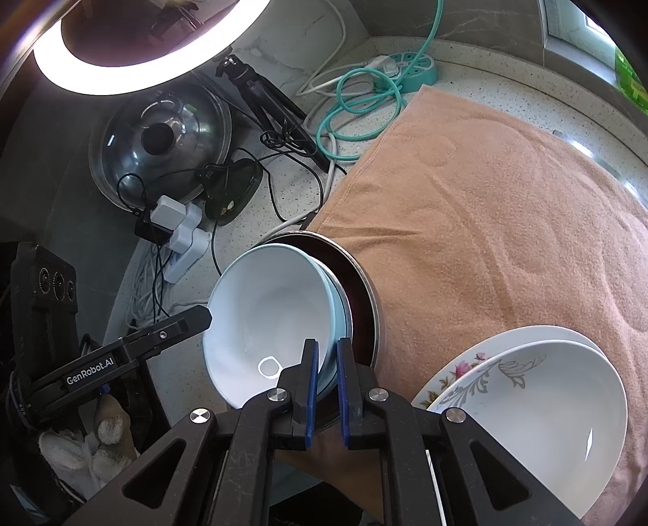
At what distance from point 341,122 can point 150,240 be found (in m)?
0.374

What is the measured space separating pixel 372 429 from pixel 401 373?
0.422ft

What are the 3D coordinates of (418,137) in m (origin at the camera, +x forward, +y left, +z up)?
(0.226, -0.101, 0.157)

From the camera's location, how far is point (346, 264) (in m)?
0.155

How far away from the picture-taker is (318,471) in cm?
19.0

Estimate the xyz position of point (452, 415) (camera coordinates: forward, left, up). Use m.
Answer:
(0.064, -0.040, -0.043)

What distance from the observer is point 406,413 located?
68mm

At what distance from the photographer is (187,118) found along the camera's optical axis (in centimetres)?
36.8

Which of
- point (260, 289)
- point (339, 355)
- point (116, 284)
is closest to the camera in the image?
point (339, 355)

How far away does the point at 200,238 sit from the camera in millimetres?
392

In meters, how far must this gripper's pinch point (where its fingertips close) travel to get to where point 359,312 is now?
0.029

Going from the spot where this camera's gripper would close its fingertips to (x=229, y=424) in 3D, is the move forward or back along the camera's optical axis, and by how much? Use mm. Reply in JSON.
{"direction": "back", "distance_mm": 61}

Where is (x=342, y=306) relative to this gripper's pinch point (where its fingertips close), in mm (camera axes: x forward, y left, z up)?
(7, -8, 23)

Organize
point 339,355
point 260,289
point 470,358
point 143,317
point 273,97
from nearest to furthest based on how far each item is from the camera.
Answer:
point 339,355 → point 470,358 → point 260,289 → point 273,97 → point 143,317

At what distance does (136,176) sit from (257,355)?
0.338 m

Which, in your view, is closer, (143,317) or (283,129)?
(283,129)

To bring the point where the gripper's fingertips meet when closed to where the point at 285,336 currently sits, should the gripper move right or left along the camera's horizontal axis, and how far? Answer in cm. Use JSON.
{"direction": "left", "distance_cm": 2.8}

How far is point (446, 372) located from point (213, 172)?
47.9 centimetres

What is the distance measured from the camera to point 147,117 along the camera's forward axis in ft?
1.099

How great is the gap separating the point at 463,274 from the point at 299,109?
1.171 ft

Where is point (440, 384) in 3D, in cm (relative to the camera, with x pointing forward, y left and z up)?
(14.6, -7.8, -6.9)

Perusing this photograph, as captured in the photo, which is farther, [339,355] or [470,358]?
[470,358]

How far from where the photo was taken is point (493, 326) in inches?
6.21

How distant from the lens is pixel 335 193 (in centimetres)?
25.1

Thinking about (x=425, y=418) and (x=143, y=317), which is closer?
(x=425, y=418)

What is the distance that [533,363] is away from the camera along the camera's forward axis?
0.110 m

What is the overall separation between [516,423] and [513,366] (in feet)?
0.163
